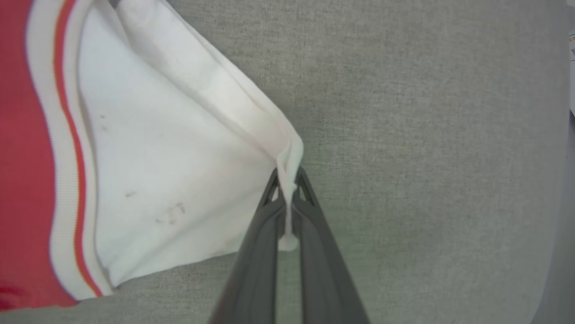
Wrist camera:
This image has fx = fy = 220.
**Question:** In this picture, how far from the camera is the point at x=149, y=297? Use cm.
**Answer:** Looks like 11.3 centimetres.

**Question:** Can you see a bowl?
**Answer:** No.

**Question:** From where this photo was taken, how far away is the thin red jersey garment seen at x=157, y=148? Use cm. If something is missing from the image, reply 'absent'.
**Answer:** The camera is 10.0 centimetres from the thin red jersey garment seen at x=157, y=148.

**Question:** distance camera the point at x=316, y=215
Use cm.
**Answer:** 7.3 centimetres, roughly.

